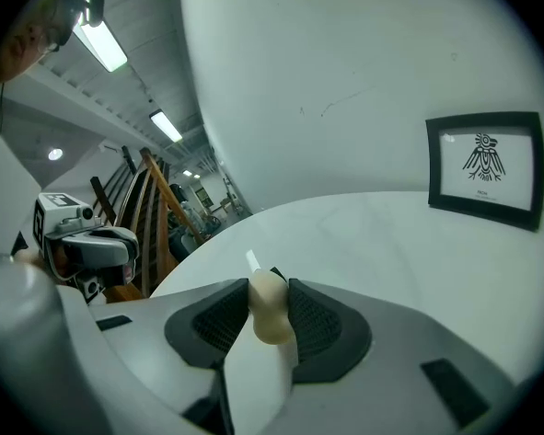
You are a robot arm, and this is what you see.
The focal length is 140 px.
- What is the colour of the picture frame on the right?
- The picture frame is black.
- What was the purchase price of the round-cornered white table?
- The photo cannot show its price.
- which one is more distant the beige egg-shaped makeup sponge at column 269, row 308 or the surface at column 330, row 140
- Between the beige egg-shaped makeup sponge at column 269, row 308 and the surface at column 330, row 140, the greater distance from the camera belongs to the surface at column 330, row 140.
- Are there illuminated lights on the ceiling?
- Yes, several ceiling lights are illuminated.
